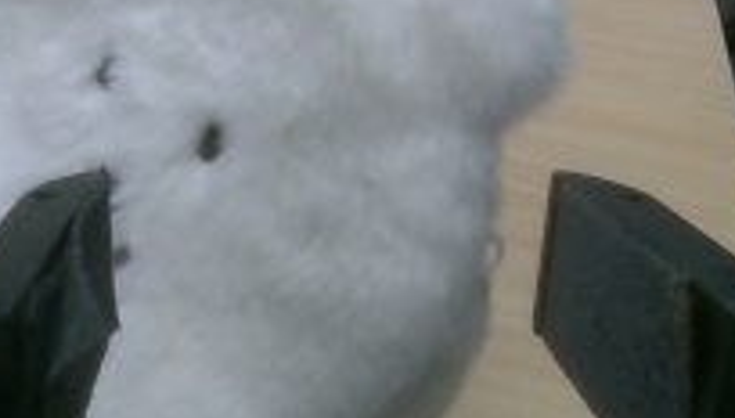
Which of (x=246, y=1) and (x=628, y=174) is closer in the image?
(x=246, y=1)

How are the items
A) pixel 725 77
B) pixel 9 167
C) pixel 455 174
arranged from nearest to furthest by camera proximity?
1. pixel 455 174
2. pixel 9 167
3. pixel 725 77

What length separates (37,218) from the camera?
0.271ft

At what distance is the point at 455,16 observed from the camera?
0.12 m

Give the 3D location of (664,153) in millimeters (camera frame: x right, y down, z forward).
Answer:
(118, -23, 335)

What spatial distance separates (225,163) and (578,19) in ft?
0.91

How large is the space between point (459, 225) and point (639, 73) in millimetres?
267

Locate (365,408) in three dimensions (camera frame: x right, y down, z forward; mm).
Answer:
(-1, 32, 130)

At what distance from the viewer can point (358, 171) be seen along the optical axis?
12.9 cm

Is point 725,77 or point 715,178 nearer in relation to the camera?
point 715,178

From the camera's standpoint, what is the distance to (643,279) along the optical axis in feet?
0.27

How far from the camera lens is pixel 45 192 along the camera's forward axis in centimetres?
8.9

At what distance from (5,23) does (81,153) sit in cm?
3.1

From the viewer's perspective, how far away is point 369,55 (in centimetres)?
12.6

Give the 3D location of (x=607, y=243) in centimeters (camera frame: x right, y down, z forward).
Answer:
(2.6, 0.4, 9.0)

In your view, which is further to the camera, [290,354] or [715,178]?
[715,178]

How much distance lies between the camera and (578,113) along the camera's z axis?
0.34 meters

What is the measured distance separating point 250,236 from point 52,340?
0.213 ft

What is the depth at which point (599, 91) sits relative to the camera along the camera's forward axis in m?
0.35

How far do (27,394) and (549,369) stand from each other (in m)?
0.22

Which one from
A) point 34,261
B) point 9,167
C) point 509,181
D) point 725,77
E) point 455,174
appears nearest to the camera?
point 34,261

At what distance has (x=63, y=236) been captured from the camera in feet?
0.26
